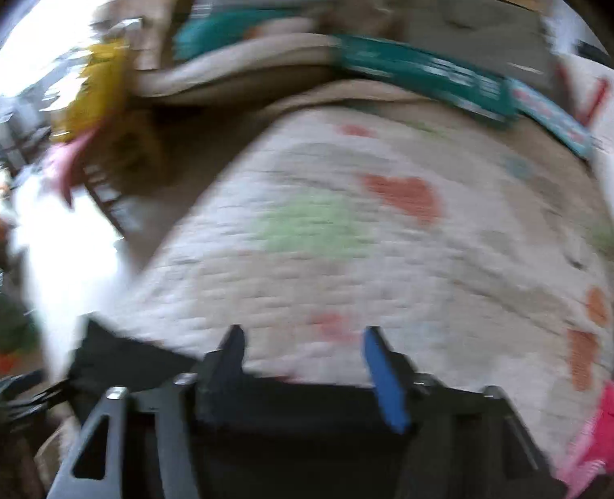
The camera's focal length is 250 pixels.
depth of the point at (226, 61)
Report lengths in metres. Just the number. 0.331
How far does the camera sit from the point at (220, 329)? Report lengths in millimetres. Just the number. 172
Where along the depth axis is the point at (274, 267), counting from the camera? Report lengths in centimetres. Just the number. 19.9
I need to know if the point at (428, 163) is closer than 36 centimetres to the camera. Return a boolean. true
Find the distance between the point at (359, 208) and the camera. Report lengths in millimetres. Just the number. 230
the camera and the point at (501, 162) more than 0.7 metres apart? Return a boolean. false
